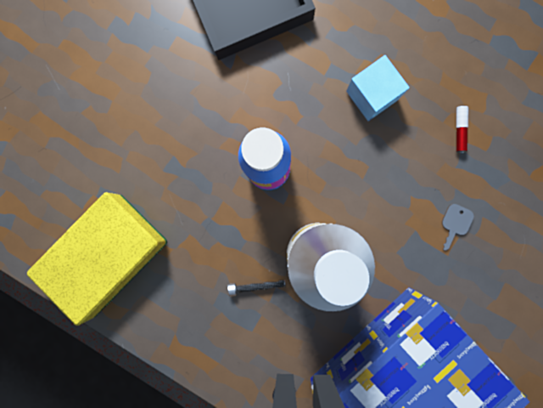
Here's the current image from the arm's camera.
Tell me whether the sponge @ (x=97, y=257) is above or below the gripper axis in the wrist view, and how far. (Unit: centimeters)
1.2 up

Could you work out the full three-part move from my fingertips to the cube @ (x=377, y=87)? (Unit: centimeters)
8.3 to the right, then 16.8 up, then 25.1 forward

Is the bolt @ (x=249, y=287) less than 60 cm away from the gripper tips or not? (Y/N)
Y.

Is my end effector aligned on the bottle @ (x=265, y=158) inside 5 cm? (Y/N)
N.

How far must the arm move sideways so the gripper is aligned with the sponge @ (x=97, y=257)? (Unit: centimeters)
17.5 to the left

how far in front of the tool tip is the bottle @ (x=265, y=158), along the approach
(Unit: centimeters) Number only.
16.5

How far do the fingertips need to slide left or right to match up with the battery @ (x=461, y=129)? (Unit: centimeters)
17.1 to the right

